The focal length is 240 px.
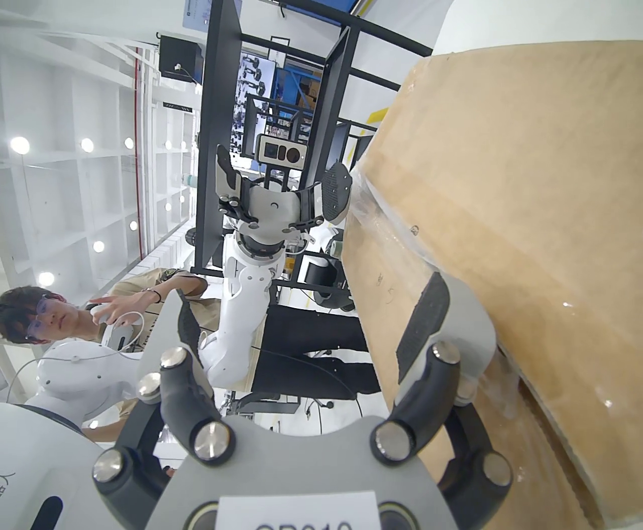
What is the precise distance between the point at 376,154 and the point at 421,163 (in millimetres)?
94

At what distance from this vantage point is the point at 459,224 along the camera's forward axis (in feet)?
0.49

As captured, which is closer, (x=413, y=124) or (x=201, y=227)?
(x=413, y=124)

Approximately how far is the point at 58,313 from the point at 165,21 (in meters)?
3.83

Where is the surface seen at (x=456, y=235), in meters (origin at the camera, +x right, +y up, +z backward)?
(0.089, 0.019, -0.150)

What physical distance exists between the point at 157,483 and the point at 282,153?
1.059 feet

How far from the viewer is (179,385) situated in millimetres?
69

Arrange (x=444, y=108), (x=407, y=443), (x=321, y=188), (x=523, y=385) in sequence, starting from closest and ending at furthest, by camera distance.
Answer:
1. (x=407, y=443)
2. (x=523, y=385)
3. (x=444, y=108)
4. (x=321, y=188)

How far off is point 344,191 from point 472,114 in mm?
115

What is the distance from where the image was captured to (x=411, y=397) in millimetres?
68

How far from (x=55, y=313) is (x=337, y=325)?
0.88 m

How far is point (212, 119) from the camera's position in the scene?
65.9 centimetres

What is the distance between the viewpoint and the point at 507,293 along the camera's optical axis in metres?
0.12

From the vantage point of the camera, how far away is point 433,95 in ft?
0.63

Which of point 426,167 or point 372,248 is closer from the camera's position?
point 426,167

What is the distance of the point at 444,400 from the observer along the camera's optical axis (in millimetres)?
66

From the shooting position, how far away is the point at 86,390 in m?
0.38

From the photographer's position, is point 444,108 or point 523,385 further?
point 444,108

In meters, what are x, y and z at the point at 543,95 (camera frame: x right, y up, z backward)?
(0.112, 0.084, -0.107)

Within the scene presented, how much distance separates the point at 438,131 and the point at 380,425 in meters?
0.20

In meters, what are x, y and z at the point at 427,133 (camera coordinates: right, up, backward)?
(0.092, 0.108, -0.193)

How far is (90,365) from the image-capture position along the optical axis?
1.305ft

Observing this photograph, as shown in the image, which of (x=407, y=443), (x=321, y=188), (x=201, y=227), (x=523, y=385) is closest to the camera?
(x=407, y=443)
